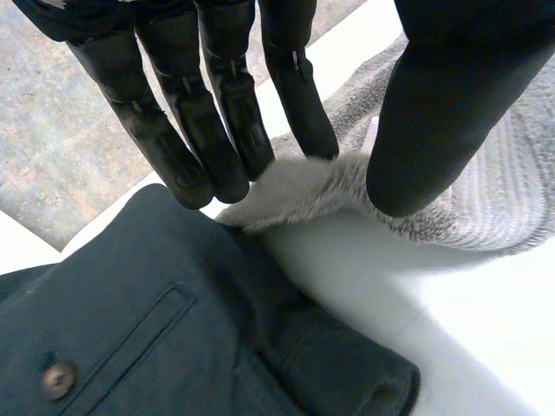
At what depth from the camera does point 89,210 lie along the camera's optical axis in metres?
0.608

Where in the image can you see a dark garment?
[131,329]

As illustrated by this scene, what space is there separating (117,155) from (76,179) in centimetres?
7.9

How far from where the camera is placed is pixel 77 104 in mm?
528

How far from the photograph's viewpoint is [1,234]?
52.8 cm

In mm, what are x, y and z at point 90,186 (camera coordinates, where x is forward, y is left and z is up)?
(591, 328, 42)

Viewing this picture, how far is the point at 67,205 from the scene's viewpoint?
589mm

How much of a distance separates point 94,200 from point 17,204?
0.113m

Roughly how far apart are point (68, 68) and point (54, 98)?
0.166ft

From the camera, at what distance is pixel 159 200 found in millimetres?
219

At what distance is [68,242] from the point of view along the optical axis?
0.615 meters

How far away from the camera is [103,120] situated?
21.74 inches

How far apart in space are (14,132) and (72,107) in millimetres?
92

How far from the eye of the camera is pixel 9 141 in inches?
20.31

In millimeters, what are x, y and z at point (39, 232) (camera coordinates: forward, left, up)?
(591, 418, -38)
